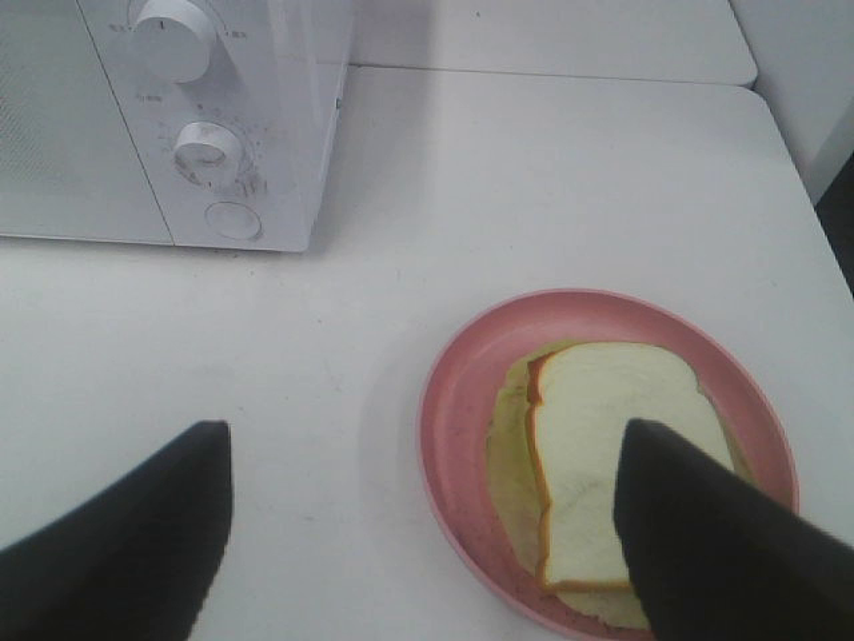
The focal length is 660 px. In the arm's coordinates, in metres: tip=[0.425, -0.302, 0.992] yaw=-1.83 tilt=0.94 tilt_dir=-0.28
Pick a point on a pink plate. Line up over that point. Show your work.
Pink plate: at (467, 377)
Going straight down, the gripper lands at: (401, 638)
Gap right in the image ~ 0.039 m
Gap up in the image ~ 0.142 m
Image right, in the arm's axes = (cos(yaw), sin(yaw)) = (cos(-1.83), sin(-1.83)) = (-0.256, -0.967)
Image up, in the arm's axes = (-sin(yaw), cos(yaw)) = (0.967, -0.256)
Move = gap right * image right + gap up * image up = 0.039 * (-0.256, -0.967) + 0.142 * (0.967, -0.256) = (0.127, -0.074) m
New position = tip + move = (0.425, -0.302) + (0.127, -0.074) = (0.552, -0.376) m
Length of the move = sqrt(0.127**2 + (-0.074)**2) = 0.147 m
Lined up to begin with (within 0.02 m)? 0.147 >= 0.02, so no
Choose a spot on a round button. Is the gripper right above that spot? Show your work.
Round button: at (232, 221)
Going straight down, the gripper lands at: (401, 638)
Gap right in the image ~ -0.115 m
Gap up in the image ~ 0.241 m
Image right, in the arm's axes = (cos(yaw), sin(yaw)) = (cos(-1.83), sin(-1.83)) = (-0.256, -0.967)
Image up, in the arm's axes = (-sin(yaw), cos(yaw)) = (0.967, -0.256)
Move = gap right * image right + gap up * image up = -0.115 * (-0.256, -0.967) + 0.241 * (0.967, -0.256) = (0.262, 0.050) m
New position = tip + move = (0.425, -0.302) + (0.262, 0.050) = (0.687, -0.252) m
Length of the move = sqrt(0.262**2 + 0.050**2) = 0.267 m
Lined up (within 0.02 m)? 0.267 >= 0.02, so no
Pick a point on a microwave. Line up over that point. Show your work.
Microwave: at (164, 120)
Going straight down, the gripper lands at: (401, 638)
Gap right in the image ~ -0.137 m
Gap up in the image ~ 0.247 m
Image right, in the arm's axes = (cos(yaw), sin(yaw)) = (cos(-1.83), sin(-1.83)) = (-0.256, -0.967)
Image up, in the arm's axes = (-sin(yaw), cos(yaw)) = (0.967, -0.256)
Move = gap right * image right + gap up * image up = -0.137 * (-0.256, -0.967) + 0.247 * (0.967, -0.256) = (0.274, 0.069) m
New position = tip + move = (0.425, -0.302) + (0.274, 0.069) = (0.699, -0.233) m
Length of the move = sqrt(0.274**2 + 0.069**2) = 0.283 m
Lined up to begin with (within 0.02 m)? 0.283 >= 0.02, so no
